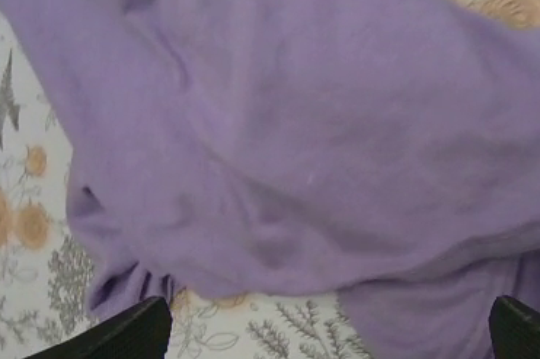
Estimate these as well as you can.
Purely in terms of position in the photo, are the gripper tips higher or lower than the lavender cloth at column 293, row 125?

lower

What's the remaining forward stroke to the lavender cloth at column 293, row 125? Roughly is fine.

8 cm

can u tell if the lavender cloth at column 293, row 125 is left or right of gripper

left

